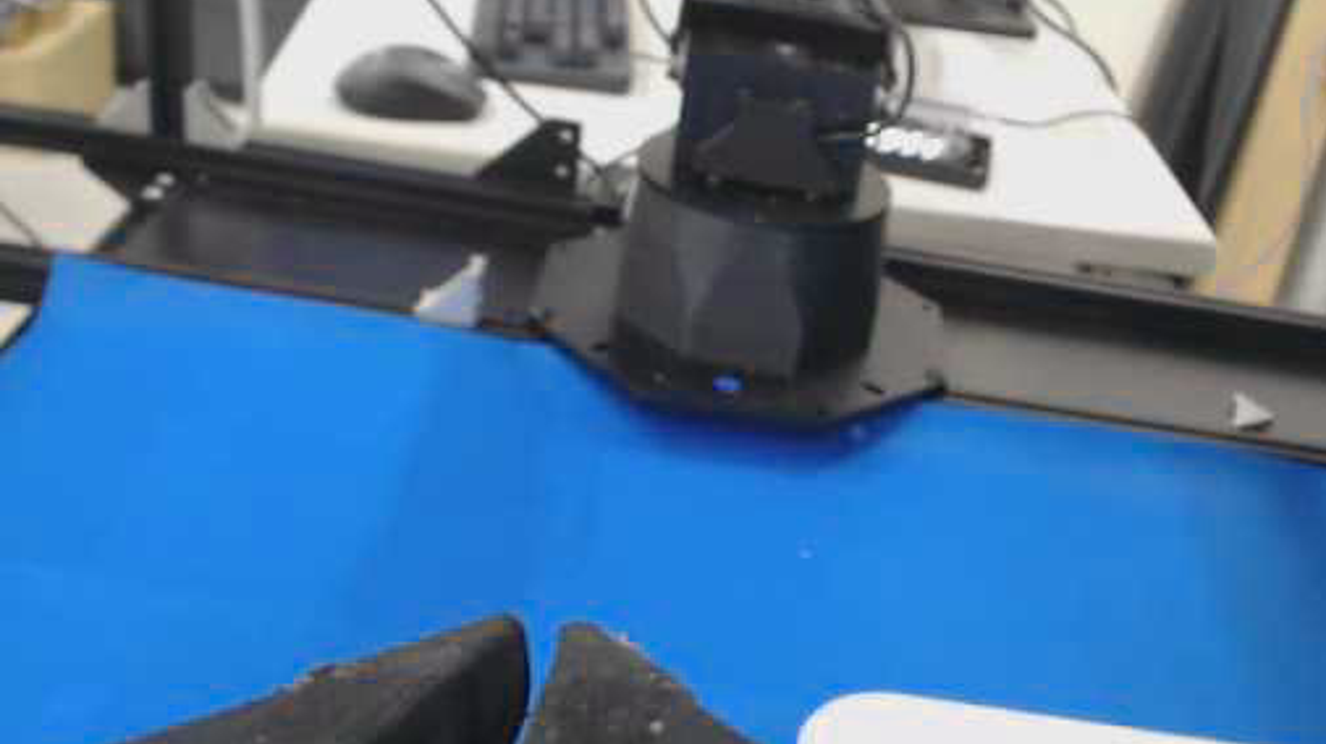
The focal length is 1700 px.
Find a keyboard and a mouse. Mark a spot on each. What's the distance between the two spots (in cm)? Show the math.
Keyboard: pixel (543, 3), depth: about 125.8 cm
Mouse: pixel (410, 82), depth: about 106.4 cm
Difference in the image plane: about 12.6 cm
Depth difference = 125.8 - 106.4 = 19.4 cm
Distance = sqrt(difference in the image plane^2 + depth difference^2) = sqrt(12.6^2 + 19.4^2) = 23.1 cm
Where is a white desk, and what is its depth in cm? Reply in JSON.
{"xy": [1049, 176], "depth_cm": 119.6}
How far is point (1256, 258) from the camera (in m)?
2.634
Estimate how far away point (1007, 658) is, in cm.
64.1
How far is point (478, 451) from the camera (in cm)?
69.6
